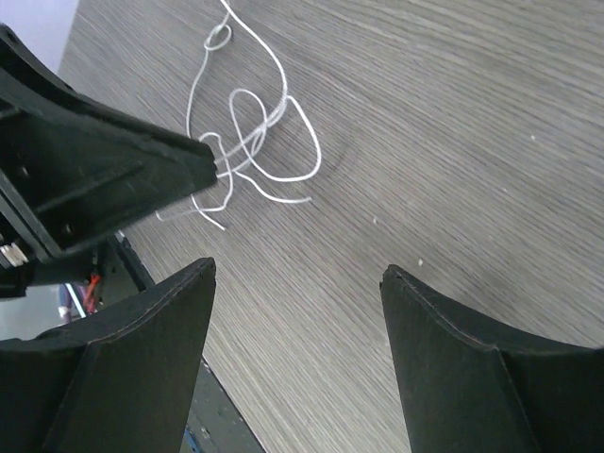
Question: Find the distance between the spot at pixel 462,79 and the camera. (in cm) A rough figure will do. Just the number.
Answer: 18

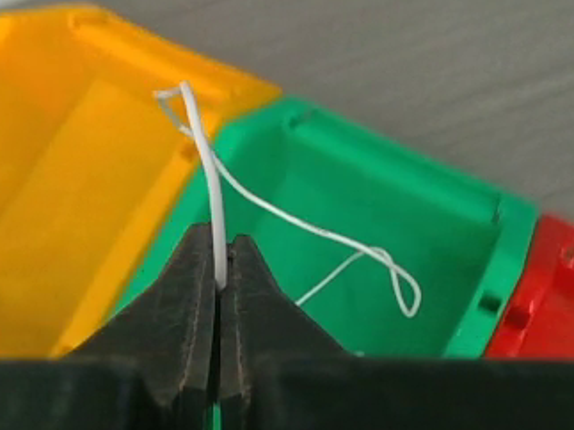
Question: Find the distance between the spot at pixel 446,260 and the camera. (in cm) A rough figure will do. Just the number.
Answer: 32

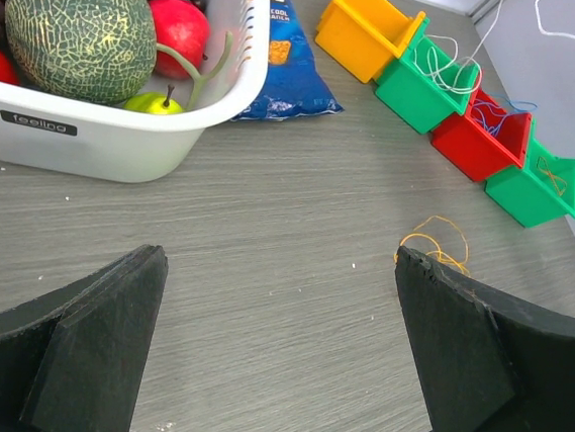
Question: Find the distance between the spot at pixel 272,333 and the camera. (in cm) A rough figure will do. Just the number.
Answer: 39

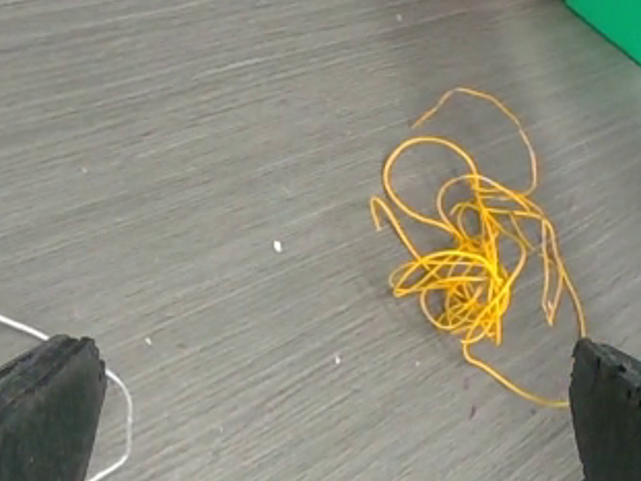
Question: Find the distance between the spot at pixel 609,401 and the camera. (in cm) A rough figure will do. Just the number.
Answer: 13

